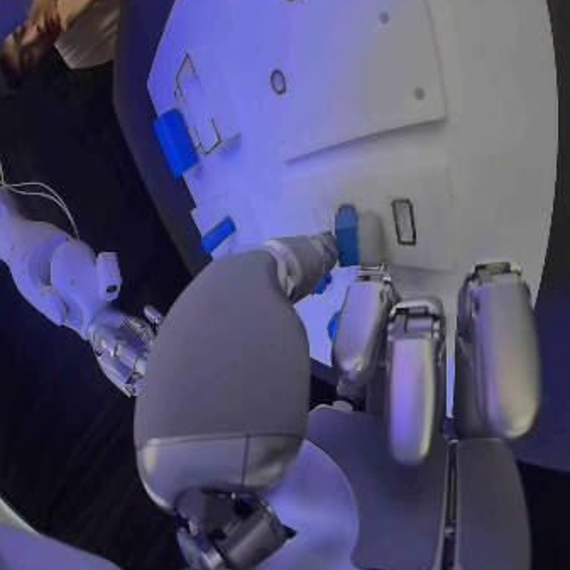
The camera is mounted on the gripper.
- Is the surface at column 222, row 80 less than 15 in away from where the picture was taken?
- yes
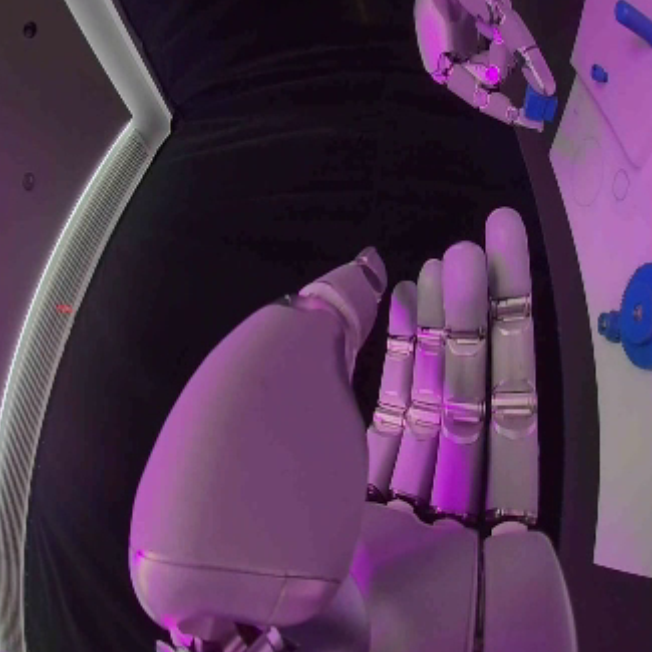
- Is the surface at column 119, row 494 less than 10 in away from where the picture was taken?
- no
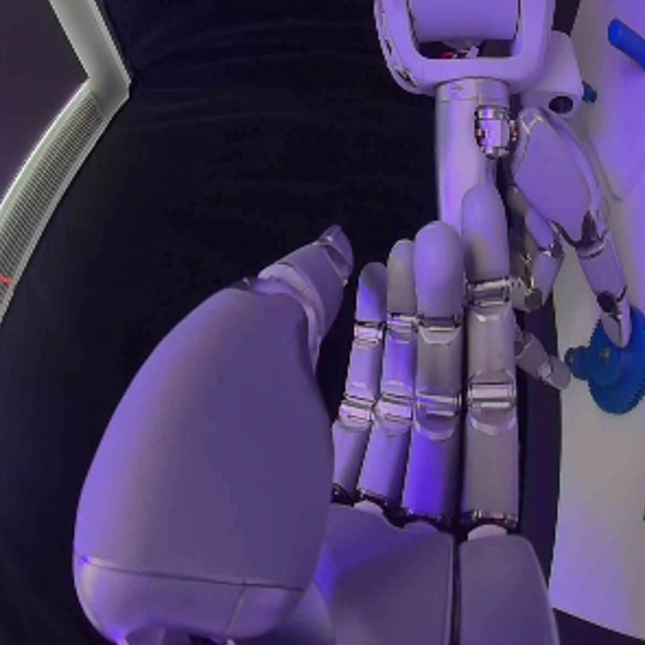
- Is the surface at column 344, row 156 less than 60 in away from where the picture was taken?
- yes
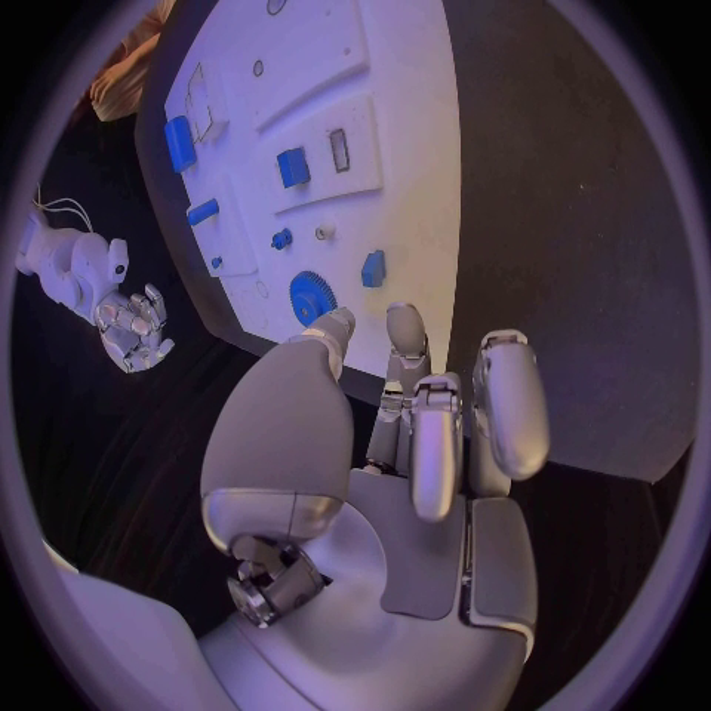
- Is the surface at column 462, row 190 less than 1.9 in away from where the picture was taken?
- no
